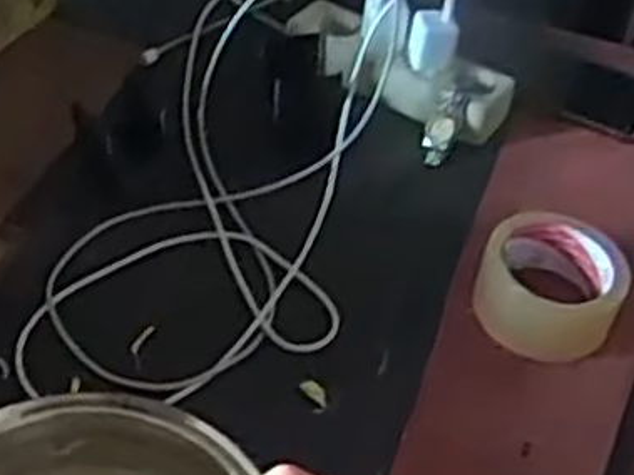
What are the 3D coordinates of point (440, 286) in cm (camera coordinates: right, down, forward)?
(9.3, 3.7, 85.8)

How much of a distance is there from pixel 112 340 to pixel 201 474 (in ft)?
0.49

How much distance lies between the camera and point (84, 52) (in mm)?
1026

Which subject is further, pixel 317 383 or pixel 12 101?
pixel 12 101

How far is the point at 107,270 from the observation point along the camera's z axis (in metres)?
0.84

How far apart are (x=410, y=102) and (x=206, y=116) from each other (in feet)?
0.61

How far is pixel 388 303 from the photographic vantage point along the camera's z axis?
2.748 feet

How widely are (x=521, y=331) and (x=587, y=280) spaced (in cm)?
8.7

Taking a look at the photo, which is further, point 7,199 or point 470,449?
point 7,199

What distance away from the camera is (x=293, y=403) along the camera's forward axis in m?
0.76

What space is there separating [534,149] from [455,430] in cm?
31.8

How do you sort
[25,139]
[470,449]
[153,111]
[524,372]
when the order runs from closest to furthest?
[470,449] → [524,372] → [153,111] → [25,139]

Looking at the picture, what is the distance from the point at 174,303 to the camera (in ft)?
2.65

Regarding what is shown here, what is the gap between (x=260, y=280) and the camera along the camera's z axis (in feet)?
2.72

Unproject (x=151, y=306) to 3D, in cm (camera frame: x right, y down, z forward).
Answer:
(-12.0, 5.0, 80.6)

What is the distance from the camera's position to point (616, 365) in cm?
81.7

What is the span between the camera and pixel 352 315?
2.697 feet

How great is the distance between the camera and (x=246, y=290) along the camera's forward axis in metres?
0.82

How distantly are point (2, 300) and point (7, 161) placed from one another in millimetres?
196

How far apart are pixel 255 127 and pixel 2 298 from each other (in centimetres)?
24.0

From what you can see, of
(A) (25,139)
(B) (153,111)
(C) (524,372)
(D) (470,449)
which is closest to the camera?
(D) (470,449)

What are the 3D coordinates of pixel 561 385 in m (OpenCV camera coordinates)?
(0.171, 0.104, 0.806)

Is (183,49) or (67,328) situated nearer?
(67,328)
